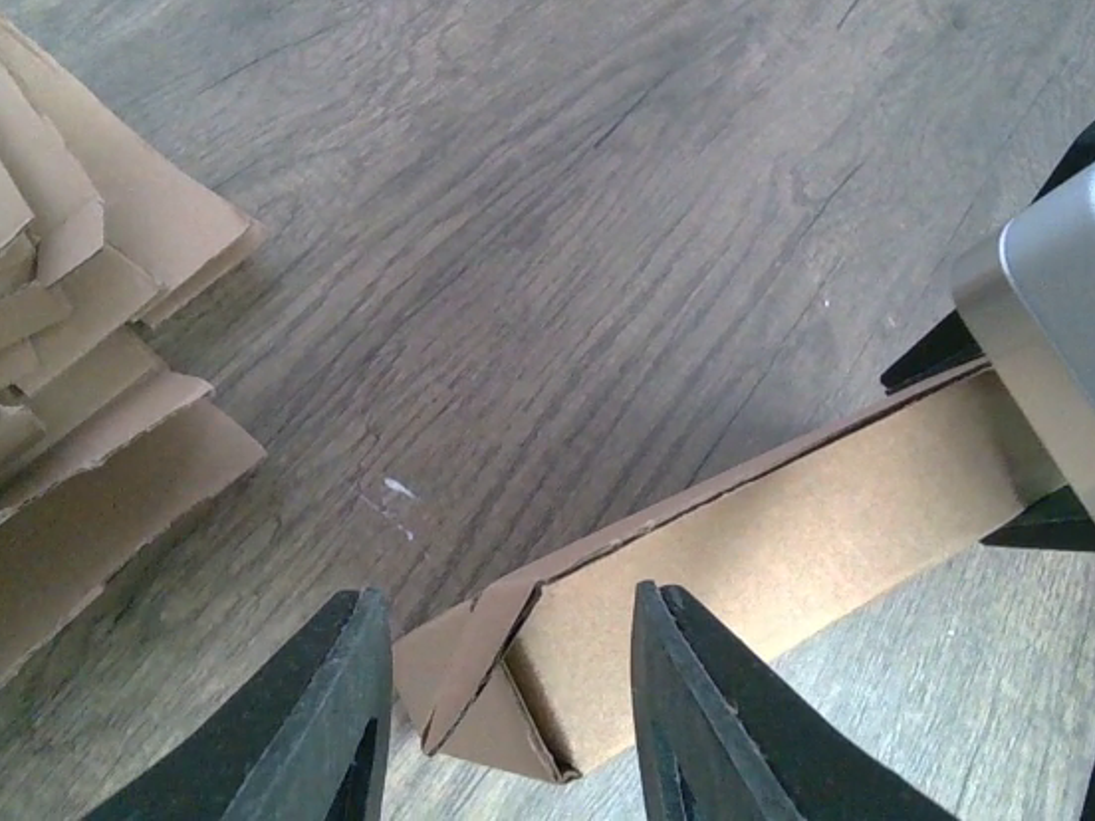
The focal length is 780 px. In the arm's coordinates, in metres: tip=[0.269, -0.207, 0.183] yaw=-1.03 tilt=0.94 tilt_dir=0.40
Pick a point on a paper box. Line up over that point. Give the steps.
Paper box: pixel (788, 542)
Going straight down, the gripper lands at: (475, 665)
Offset right in the image ~ 0.057 m
Offset up in the image ~ 0.022 m
Image right, in the arm's axes = (cos(yaw), sin(yaw)) = (cos(-1.03), sin(-1.03)) = (0.515, -0.857)
Image up, in the arm's axes = (-sin(yaw), cos(yaw)) = (0.857, 0.515)
Move = offset right * image right + offset up * image up = 0.057 * (0.515, -0.857) + 0.022 * (0.857, 0.515) = (0.048, -0.038) m
New position = tip + move = (0.269, -0.207) + (0.048, -0.038) = (0.317, -0.245) m
Distance to move = sqrt(0.048**2 + (-0.038)**2) = 0.061 m
Already lined up (within 0.02 m)? 0.061 >= 0.02, so no
